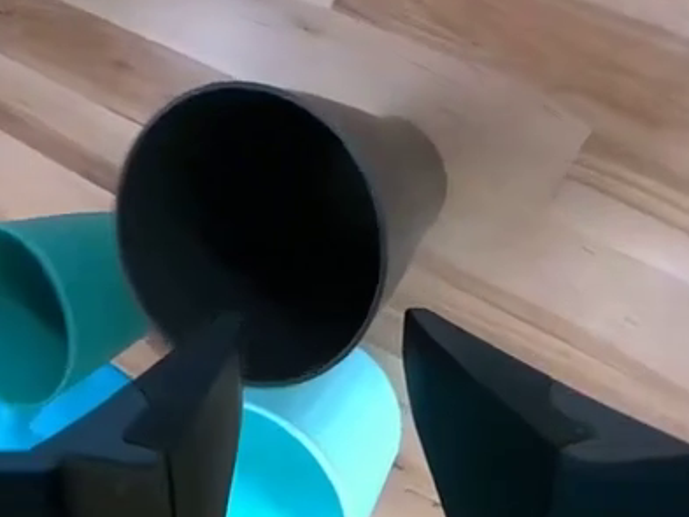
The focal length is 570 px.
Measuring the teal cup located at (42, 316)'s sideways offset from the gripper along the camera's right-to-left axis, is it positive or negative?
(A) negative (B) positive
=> B
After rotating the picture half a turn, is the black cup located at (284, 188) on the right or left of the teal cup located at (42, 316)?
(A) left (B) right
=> A
